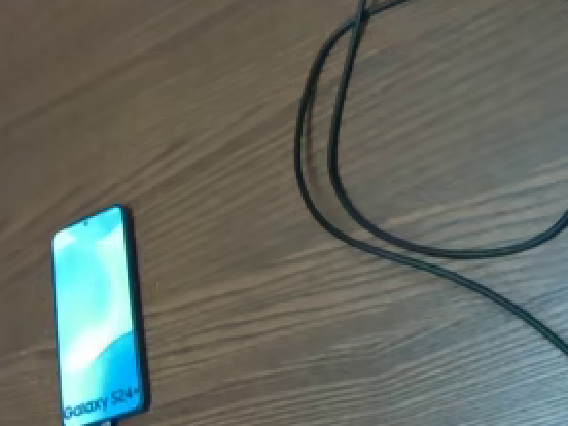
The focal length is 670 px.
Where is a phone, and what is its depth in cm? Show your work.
Location: (95, 278)
Edge pixels: (88, 219), (106, 420)
Size in pixels = √((106 − 88)² + (420 − 219)²) = 202 px
Actual size ≈ 15.4 cm
Distance from the camera = focal length × actual size / size in pixels = 670 × 15.4 / 202 = 51.1 cm
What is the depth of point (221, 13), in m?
0.513
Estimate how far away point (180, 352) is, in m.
0.461
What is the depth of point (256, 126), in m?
0.477
